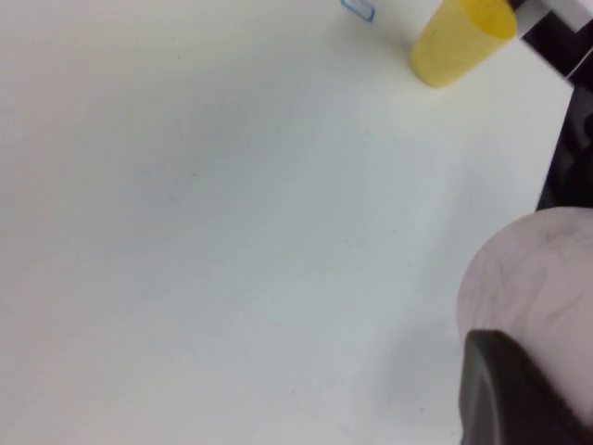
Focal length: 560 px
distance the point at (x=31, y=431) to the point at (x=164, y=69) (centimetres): 26.3
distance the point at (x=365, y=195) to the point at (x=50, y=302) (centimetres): 26.1
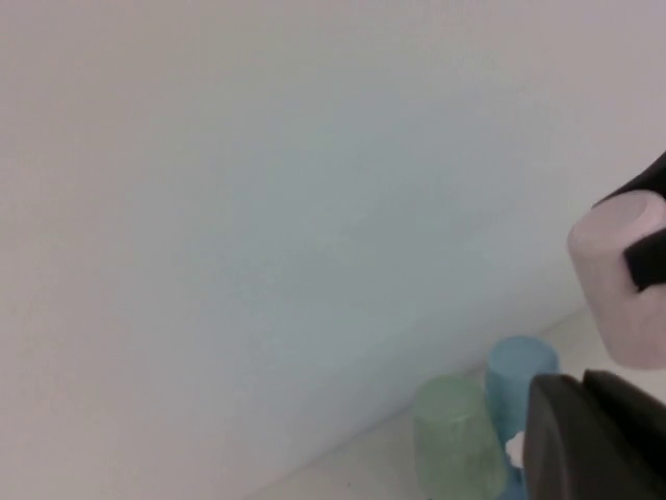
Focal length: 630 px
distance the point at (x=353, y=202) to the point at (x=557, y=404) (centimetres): 44.6
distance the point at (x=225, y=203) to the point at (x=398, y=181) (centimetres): 15.6
